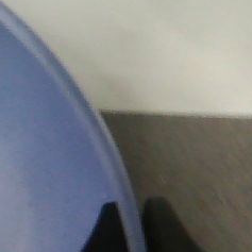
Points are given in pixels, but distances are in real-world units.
Query: Report the point-to-point distance between the spot at [220, 148] and the spot at [111, 65].
Result: approximately 11.6 centimeters
Query: What depth would a depth sensor at the camera report for the spot at [217, 128]?
Result: approximately 45.2 centimeters
Query: Roughly how far is the spot at [87, 55] from the spot at [54, 124] in the actual scene?
Result: approximately 29.4 centimeters
Query: Depth estimate for the spot at [251, 210], please.
Result: approximately 39.7 centimeters
Query: The spot at [54, 124] further away than the spot at [87, 55]? Answer yes or no.
Result: no
Query: Estimate the distance between the camera and the spot at [111, 65].
Result: approximately 44.2 centimeters
Query: How far does the spot at [220, 148] lie from the point of view of this shot?
Result: approximately 43.7 centimeters
